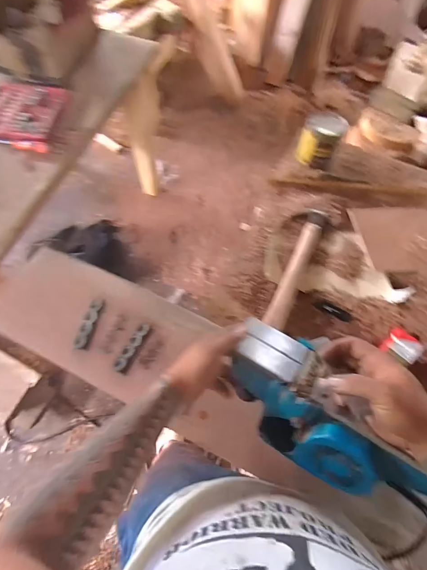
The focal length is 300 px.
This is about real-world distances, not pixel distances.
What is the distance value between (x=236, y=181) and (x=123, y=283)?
5.249 ft

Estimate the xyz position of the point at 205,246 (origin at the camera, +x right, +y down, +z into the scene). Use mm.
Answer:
(-46, -229, 1810)

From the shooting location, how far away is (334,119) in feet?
2.905

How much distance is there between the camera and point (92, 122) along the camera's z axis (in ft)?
3.552

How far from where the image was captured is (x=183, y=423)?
0.549m

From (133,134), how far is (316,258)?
1.315 metres

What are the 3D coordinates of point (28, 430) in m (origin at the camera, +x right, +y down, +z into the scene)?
(-0.822, 0.647, 1.327)

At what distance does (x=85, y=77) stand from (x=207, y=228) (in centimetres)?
92.3

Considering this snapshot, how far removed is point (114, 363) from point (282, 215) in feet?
1.924

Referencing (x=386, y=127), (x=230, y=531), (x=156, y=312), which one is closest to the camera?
(x=230, y=531)

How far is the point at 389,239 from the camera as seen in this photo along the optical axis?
0.835 meters

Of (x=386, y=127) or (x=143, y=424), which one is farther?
(x=386, y=127)

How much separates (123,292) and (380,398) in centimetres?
51.3

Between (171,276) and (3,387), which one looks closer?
(3,387)

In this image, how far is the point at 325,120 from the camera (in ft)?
2.904

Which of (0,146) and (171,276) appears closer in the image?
(0,146)

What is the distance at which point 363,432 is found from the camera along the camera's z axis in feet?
1.281

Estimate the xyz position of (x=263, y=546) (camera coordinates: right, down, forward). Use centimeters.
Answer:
(4.9, 25.6, 29.4)

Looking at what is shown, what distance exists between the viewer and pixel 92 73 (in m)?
1.275

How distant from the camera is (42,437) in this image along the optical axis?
4.378ft

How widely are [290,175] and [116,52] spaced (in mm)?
1002

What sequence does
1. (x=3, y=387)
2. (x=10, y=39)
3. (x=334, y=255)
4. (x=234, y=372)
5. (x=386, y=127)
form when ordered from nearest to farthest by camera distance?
1. (x=234, y=372)
2. (x=334, y=255)
3. (x=10, y=39)
4. (x=3, y=387)
5. (x=386, y=127)

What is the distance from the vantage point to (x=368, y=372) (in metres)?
0.387
